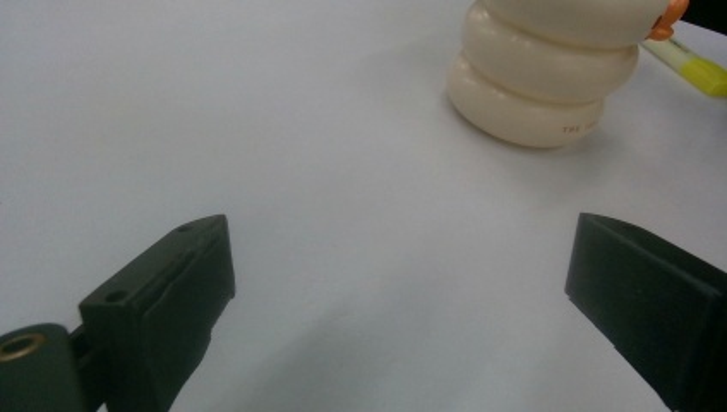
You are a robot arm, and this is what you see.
Distance from camera to the point at (707, 170) minus distance to the point at (566, 375): what is it? Answer: 10.4 centimetres
Distance from camera to the point at (340, 114) minus distance to the holder at (540, 78): what is it? Answer: 4.1 centimetres
Distance from camera to the yellow highlighter at (691, 66) minus distance to the point at (347, 141): what is it? Answer: 11.7 centimetres
Distance from camera to the point at (331, 40) minus distance to the point at (134, 330): what is it? Answer: 24.5 centimetres
What distance is the point at (299, 122) from the camera at? Answer: 22.4 centimetres
Based on this photo, what's the distance between the yellow highlighter at (691, 66) and the holder at (540, 78)? Answer: 25.5 centimetres
How far off is the point at (707, 170) from the point at (566, 375)? Answer: 20.3 centimetres
